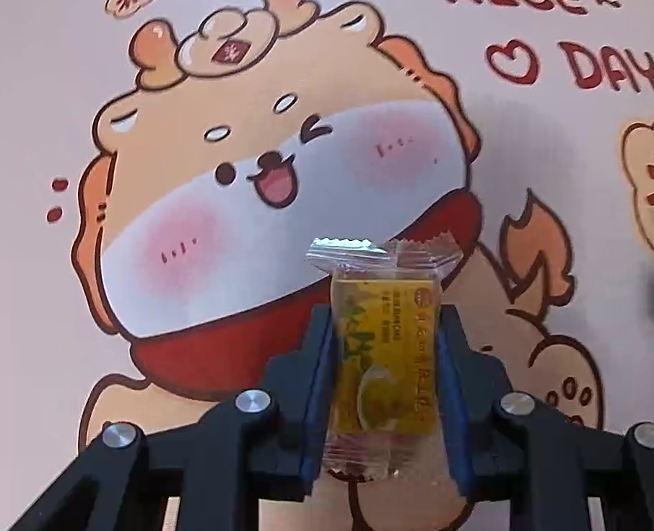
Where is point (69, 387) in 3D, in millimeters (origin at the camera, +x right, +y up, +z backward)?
(-103, -51, -151)

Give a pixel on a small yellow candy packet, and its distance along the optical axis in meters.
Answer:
(383,360), 0.110 meters

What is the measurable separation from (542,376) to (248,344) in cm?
10.7

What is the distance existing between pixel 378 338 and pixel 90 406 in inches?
4.64

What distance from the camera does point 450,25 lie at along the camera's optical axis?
0.614 ft

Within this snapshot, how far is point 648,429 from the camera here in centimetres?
6.2

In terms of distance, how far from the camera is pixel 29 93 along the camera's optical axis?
185mm

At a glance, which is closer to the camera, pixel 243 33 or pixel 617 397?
pixel 617 397

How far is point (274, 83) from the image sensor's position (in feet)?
0.591

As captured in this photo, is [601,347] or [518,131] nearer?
[601,347]

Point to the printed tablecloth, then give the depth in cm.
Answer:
[18,79], 18.9 cm

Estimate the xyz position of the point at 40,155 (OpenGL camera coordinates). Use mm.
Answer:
(-138, 47, -176)

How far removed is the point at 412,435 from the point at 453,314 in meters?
0.034

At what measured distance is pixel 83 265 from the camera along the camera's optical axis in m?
0.162

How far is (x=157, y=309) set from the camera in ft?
0.518

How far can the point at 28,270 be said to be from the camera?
16.2 cm

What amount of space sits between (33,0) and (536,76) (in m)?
0.310

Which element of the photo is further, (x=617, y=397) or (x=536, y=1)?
(x=536, y=1)

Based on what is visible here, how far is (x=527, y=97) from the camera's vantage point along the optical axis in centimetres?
17.6
